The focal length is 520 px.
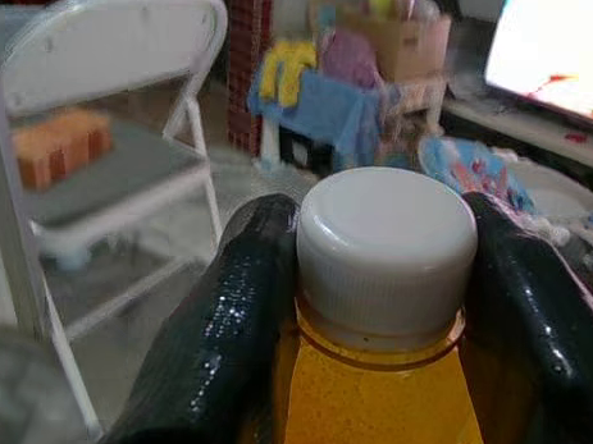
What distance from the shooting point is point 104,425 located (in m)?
1.009

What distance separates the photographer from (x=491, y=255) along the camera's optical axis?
74 mm

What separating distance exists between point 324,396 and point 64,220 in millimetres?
867

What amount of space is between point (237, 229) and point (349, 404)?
0.035 meters

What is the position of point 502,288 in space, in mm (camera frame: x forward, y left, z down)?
(69, -28, 9)

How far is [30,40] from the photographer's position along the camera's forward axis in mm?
662

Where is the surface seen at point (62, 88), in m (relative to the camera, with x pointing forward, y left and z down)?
(0.778, 0.344, -0.197)

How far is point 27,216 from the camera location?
778 mm

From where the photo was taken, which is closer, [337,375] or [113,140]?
[337,375]

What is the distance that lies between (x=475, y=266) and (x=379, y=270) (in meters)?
0.017

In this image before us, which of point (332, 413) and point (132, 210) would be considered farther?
point (132, 210)

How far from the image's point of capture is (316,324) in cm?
8.2

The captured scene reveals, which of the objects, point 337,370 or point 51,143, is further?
point 51,143

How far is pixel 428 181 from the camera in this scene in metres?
0.089

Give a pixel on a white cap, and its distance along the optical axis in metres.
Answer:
[383, 230], 0.076 metres

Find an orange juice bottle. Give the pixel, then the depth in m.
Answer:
[381, 412], 0.087 m

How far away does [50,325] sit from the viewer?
877mm

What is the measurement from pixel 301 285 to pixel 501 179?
1.479 m

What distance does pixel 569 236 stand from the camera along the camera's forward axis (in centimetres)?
114.8
